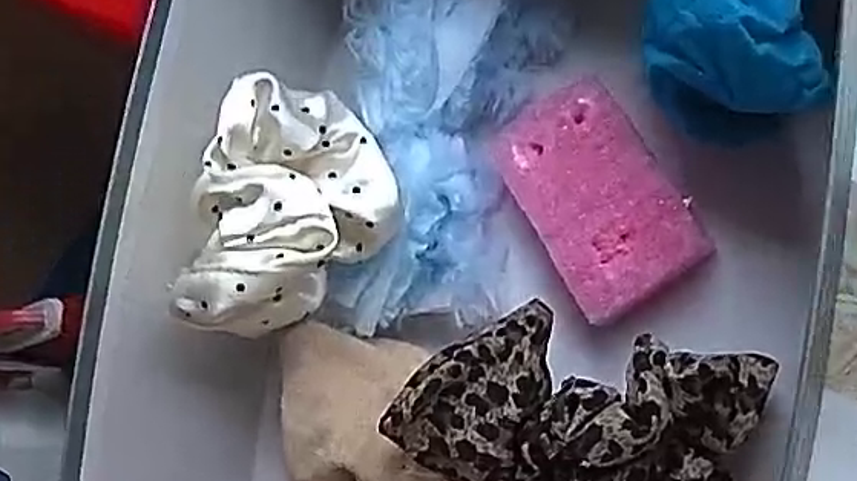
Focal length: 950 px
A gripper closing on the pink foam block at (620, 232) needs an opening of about 4.3 centimeters.
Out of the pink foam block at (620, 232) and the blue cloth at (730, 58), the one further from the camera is the pink foam block.
